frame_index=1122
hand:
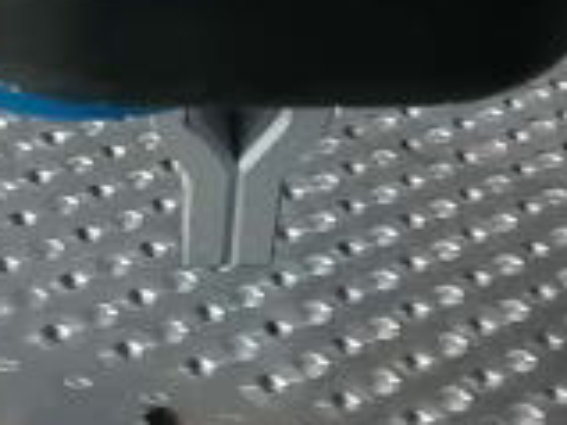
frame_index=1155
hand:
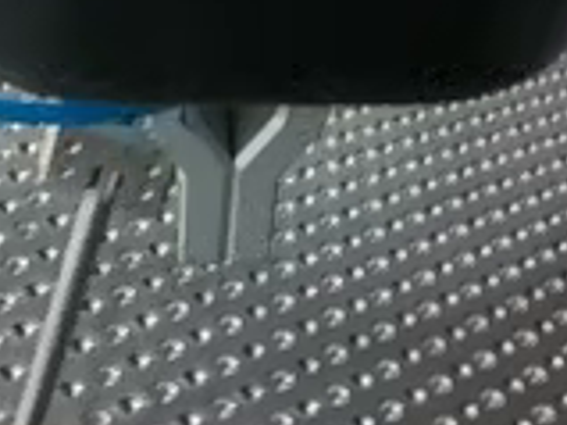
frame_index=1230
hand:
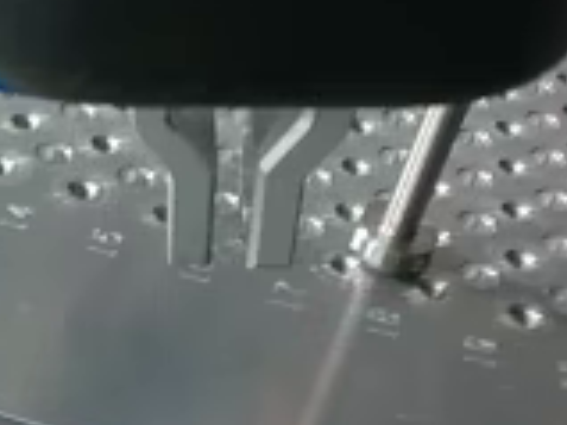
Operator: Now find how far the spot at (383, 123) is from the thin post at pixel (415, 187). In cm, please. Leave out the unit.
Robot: 6.3
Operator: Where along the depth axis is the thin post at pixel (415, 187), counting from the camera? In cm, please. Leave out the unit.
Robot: 23.8
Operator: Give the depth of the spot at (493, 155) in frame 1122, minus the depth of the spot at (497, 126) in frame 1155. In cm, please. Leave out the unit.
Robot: -18.2
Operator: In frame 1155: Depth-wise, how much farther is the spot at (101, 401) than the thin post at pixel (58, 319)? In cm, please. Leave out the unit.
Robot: 6.4
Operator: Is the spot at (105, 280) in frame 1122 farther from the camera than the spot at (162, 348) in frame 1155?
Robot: no
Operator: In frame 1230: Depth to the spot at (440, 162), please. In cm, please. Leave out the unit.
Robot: 23.5
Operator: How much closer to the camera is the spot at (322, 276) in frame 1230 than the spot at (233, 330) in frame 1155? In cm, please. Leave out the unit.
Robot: 15.8
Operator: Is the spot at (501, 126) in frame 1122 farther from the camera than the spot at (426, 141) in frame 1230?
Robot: yes
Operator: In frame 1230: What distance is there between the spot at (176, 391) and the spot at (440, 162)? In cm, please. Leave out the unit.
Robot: 7.6
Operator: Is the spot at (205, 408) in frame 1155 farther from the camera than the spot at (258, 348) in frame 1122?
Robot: yes
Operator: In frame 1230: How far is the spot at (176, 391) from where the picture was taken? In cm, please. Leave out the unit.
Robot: 20.1
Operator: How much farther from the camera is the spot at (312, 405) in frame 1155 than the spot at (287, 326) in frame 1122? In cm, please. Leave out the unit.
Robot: 6.5
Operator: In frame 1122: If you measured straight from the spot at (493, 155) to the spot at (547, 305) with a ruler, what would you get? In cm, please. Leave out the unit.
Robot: 7.1
